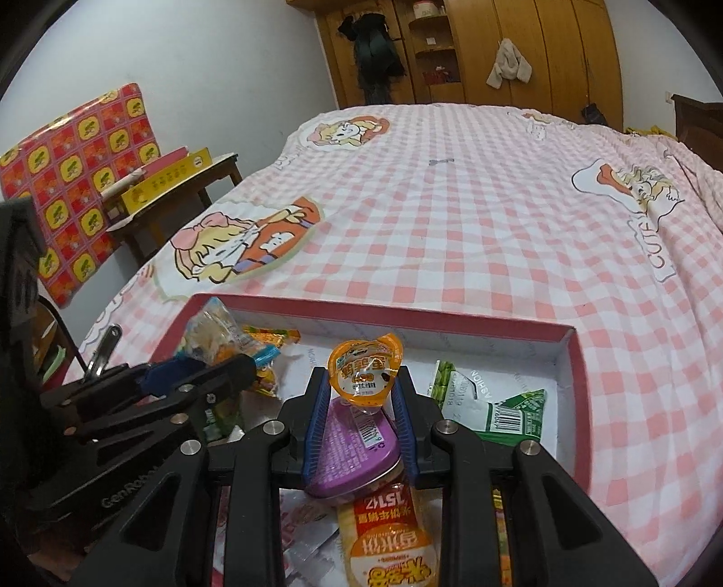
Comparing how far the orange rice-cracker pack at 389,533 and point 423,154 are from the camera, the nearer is the orange rice-cracker pack at 389,533.
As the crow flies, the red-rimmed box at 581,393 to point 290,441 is thirteen centimetres.
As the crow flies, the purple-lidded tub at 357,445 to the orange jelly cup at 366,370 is three centimetres.
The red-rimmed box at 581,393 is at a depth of ten centimetres.
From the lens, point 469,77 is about one hundred sixty-seven centimetres away.
